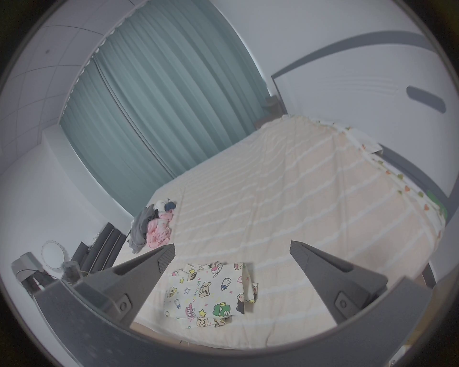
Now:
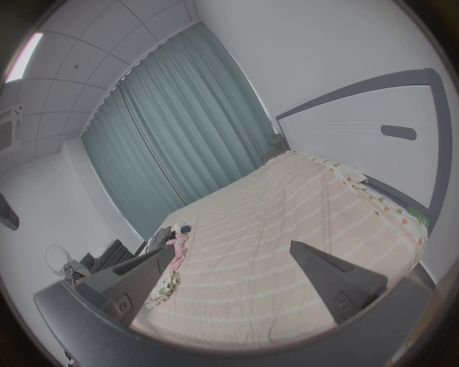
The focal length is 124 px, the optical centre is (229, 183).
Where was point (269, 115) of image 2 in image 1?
[263, 75]
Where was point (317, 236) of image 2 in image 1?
[329, 217]
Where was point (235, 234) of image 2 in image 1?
[223, 211]
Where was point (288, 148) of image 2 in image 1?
[285, 112]
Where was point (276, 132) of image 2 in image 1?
[271, 94]
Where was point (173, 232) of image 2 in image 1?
[156, 211]
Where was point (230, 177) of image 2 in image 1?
[220, 146]
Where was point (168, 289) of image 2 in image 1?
hidden
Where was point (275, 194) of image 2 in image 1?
[271, 161]
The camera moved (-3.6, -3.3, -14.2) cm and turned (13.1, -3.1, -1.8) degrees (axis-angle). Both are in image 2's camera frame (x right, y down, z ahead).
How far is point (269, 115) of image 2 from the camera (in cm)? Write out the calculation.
Same point in image 1: (263, 75)
Lens distortion: too large to triangulate
Estimated depth ≈ 145.6 cm
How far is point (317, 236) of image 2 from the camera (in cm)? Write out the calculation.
Same point in image 1: (329, 217)
Lens distortion: too large to triangulate
Estimated depth ≈ 37.9 cm
